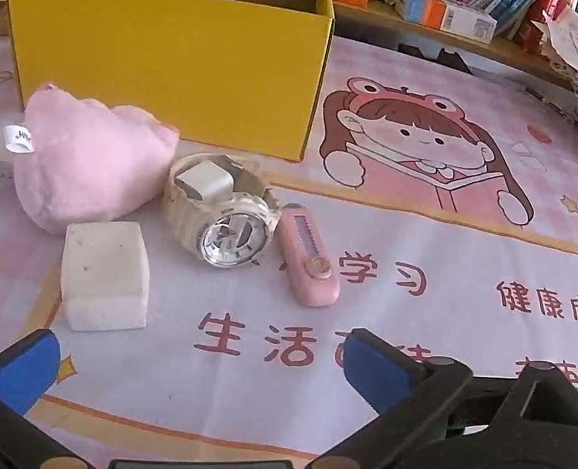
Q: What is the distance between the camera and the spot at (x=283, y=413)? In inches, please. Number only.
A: 8.3
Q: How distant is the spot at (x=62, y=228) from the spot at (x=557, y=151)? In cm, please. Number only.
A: 52.9
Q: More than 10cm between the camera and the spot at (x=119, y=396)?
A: Yep
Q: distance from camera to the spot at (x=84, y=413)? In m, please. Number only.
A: 0.187
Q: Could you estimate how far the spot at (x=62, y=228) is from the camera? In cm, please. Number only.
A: 23.5
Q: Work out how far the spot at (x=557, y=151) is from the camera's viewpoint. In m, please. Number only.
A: 0.489
